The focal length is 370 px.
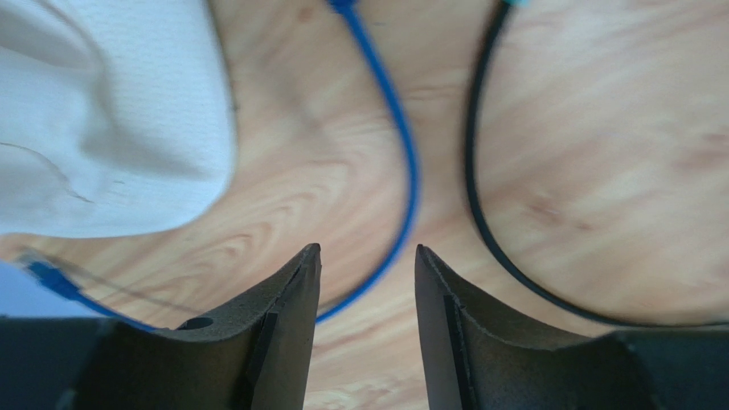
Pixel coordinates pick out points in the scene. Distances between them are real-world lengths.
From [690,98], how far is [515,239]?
11.1 centimetres

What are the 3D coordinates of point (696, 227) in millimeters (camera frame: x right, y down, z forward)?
(198, 11, 222)

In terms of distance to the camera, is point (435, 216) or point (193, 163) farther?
point (435, 216)

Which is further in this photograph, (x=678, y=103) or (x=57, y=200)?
(x=57, y=200)

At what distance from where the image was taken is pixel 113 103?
0.593ft

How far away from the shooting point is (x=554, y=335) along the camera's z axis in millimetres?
67

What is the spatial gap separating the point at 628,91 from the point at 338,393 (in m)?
0.333

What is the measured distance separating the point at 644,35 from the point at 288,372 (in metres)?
0.195

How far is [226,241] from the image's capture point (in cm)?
24.0

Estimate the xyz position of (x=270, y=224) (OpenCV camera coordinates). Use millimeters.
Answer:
(-62, 10, 231)

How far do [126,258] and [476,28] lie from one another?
0.850ft

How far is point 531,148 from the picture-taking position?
0.194 meters

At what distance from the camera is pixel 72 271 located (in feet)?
0.860

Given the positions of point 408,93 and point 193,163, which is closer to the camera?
point 408,93

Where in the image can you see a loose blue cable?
[410, 171]

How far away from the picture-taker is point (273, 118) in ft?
0.618

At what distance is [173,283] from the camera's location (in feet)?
0.874

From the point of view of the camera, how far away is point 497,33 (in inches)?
6.35
